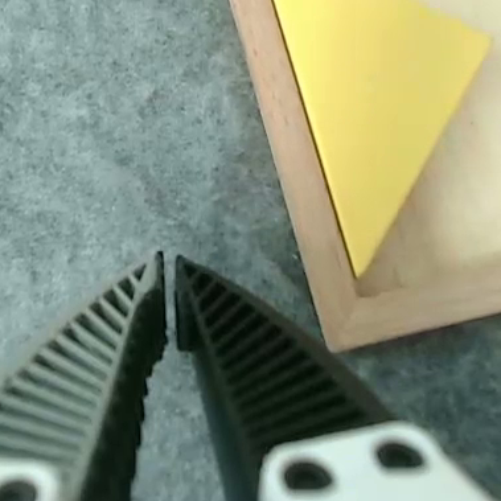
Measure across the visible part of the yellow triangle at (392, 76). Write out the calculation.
Actual size ≈ 4.3 cm
Endpoints: (303, 103), (488, 48)
Apparent size = √((488 − 303)² + (103 − 48)²) = 193 px
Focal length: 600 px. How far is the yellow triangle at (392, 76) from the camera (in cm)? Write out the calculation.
Depth = focal length × actual size / apparent size = 600 × 4.3 / 193 = 13.4 cm
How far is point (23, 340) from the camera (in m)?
0.138
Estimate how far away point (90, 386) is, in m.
0.088
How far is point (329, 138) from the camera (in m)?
0.136
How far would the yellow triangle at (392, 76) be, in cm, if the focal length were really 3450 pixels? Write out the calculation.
Depth = focal length × actual size / apparent size = 3450 × 4.3 / 193 = 76.9 cm
